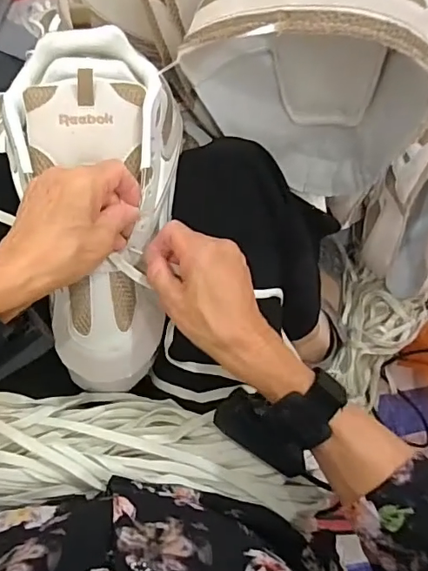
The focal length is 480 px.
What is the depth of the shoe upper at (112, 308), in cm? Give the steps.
Endpoints: (82, 29), (124, 392)
Real size ≈ 28.6 cm
Size in the image = √((124 − 82)² + (392 − 29)²) = 365 px
Distance = focal length × real size ÷ size in the image = 480 × 28.6 ÷ 365 = 37.6 cm
